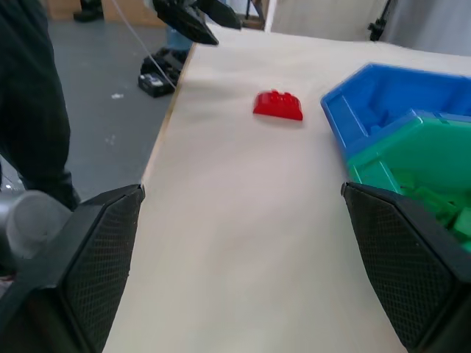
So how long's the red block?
about 5.4 centimeters
